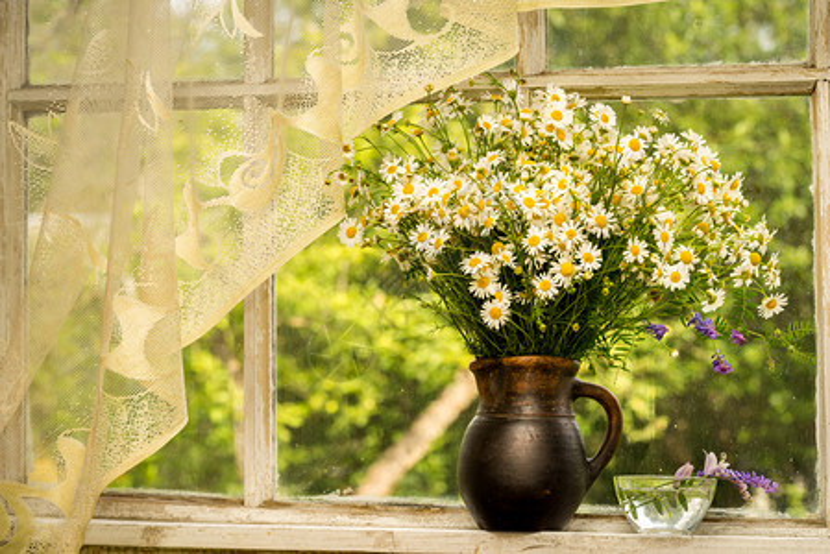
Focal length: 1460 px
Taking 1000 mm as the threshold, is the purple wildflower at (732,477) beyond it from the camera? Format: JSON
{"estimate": true}
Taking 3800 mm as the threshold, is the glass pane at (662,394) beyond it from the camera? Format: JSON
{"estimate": false}
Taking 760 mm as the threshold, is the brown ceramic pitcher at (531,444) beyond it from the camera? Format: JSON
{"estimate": true}
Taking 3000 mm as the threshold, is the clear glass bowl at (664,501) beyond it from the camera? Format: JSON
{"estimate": false}
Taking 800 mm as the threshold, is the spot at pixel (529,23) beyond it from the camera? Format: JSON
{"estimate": true}
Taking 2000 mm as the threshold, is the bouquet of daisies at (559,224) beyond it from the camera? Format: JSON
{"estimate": false}
